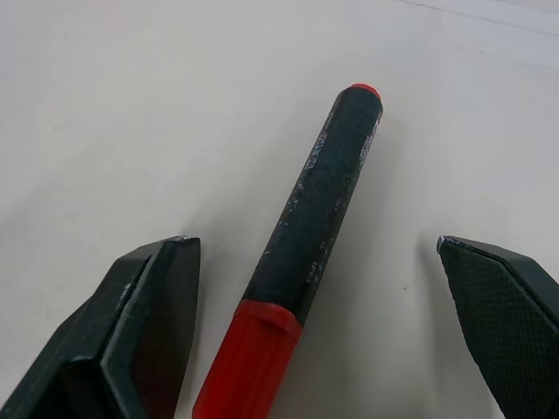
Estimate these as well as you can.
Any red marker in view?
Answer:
Yes.
